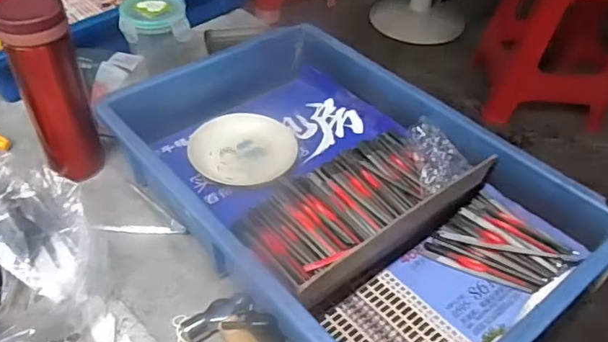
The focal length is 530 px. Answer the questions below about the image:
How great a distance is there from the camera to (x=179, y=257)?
0.495 metres

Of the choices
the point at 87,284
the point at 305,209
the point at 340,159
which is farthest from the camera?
the point at 340,159

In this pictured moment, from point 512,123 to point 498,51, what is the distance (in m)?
0.243

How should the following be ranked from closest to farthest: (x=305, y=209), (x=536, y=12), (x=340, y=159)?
(x=305, y=209) < (x=340, y=159) < (x=536, y=12)

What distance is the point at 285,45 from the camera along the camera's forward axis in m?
0.670

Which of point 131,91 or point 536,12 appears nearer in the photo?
point 131,91

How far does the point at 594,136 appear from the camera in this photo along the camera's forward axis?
1.814 m

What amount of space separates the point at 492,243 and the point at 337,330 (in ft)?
0.594

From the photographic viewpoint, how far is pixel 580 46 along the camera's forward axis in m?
2.033

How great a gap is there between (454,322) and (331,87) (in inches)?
13.06

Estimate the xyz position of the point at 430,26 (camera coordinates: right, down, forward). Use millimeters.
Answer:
(509, -587, 2239)

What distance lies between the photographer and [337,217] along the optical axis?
506 millimetres

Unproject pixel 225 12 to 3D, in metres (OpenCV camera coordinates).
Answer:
(-0.122, -0.241, 0.814)

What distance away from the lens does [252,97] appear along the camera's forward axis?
2.236ft

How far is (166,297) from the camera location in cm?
46.1

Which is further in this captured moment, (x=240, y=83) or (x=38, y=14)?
(x=240, y=83)

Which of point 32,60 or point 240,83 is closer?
point 32,60

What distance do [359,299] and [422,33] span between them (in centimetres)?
195.8

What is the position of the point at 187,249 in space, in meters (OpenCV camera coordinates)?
(-0.113, 0.077, 0.500)

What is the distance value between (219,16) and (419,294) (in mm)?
526

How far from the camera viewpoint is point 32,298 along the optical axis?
1.421 ft

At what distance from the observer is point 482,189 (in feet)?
1.783

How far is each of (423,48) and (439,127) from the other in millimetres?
1823
